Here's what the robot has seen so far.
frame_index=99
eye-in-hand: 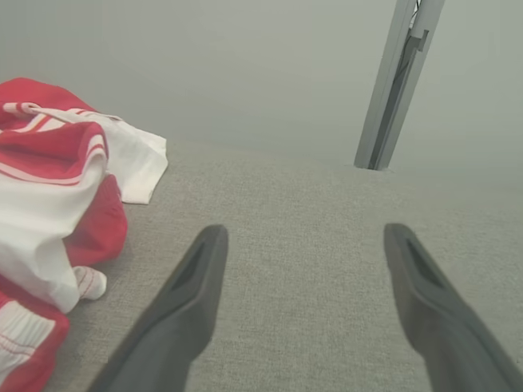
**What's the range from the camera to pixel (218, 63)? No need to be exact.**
Somewhere near 69 cm.

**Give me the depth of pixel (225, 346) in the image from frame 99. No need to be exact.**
22 cm or so.

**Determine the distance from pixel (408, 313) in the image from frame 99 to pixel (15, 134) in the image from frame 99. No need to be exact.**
Somewhere around 24 cm.

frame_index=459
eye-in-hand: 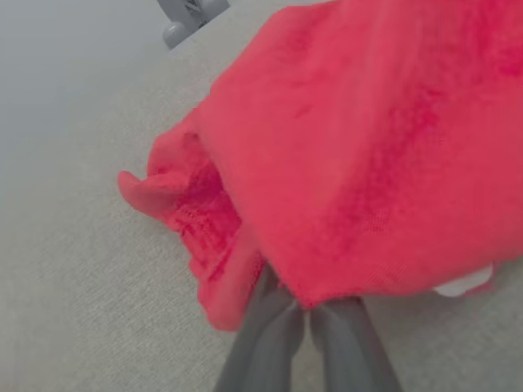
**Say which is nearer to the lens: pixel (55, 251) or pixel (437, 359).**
That's pixel (437, 359).

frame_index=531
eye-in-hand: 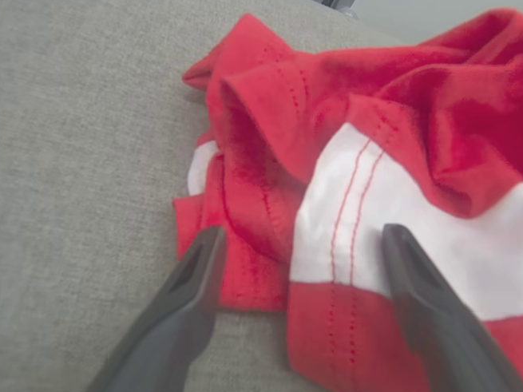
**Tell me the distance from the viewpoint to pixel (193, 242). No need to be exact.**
Its depth is about 10 cm.

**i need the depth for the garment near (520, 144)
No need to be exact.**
Around 11 cm.

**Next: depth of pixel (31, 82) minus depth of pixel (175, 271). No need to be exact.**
5 cm more distance.

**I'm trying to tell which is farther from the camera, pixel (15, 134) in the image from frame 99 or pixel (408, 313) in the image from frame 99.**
The farther one is pixel (15, 134) in the image from frame 99.

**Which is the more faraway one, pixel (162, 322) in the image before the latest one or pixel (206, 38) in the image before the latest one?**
Farther: pixel (206, 38) in the image before the latest one

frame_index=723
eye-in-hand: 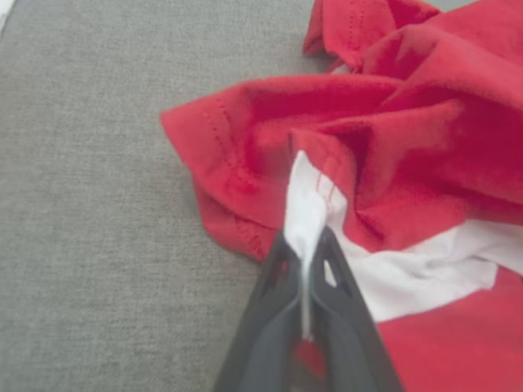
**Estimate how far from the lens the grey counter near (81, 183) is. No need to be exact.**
14 cm.

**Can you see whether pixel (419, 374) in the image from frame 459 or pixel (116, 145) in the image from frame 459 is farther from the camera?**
Looks like pixel (116, 145) in the image from frame 459.

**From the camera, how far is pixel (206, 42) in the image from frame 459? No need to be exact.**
It's roughly 34 cm from the lens.

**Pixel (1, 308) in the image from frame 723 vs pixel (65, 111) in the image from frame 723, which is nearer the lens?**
The closer one is pixel (1, 308) in the image from frame 723.

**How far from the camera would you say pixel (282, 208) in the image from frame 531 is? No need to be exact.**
Maybe 12 cm.

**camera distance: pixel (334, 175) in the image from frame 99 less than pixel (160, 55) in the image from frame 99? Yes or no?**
Yes.

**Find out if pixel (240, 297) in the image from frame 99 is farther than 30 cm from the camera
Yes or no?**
No.

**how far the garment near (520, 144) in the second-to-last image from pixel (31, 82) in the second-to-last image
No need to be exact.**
Roughly 16 cm in a straight line.

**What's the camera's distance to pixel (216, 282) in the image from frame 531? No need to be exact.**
About 9 cm.

